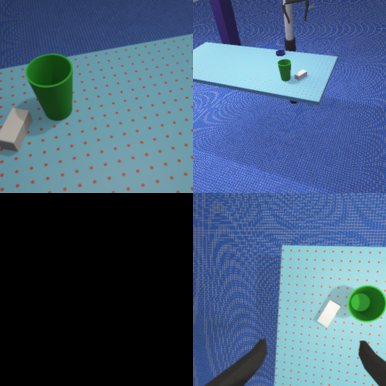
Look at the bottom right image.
Operator: By how much should the gripper move forward to bring its tips level with the block in cm? Tell me briefly.
Robot: The approach-axis offset between the TCP and the block is 28.0 centimeters.
Operator: lateral offset of the block from the gripper fingers in cm? Tell me briefly.
Robot: In the left-right direction, the block is displaced from the claw by 4.3 centimeters right.
Operator: Does the cup lie closer than 20 centimeters to the tips of the claw?
Robot: nope
